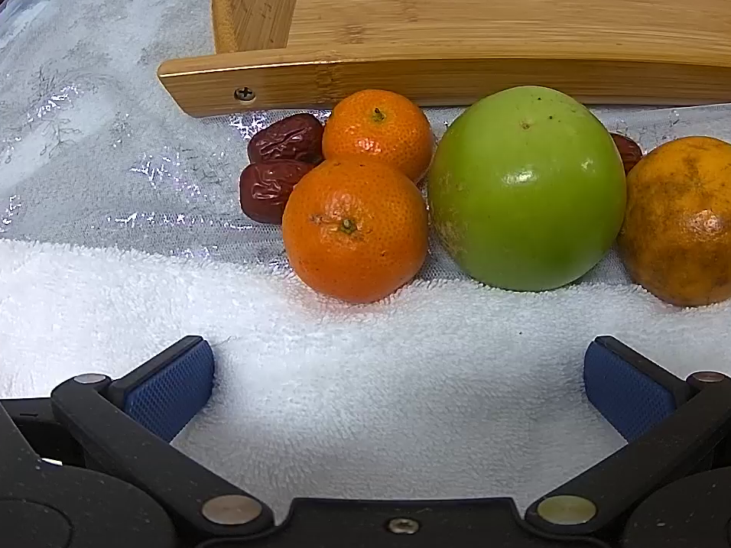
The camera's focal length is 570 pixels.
<question>Bucketing x into two bins where bin 0 is the right half, which does the round green fruit at x=526, y=189 fall in, column 0 or column 1?</question>
<answer>column 0</answer>
<question>Is the round green fruit at x=526, y=189 the wrong answer to 'which is more to the left in this image, the round green fruit at x=526, y=189 or the small orange at x=356, y=216?'</question>
<answer>yes</answer>
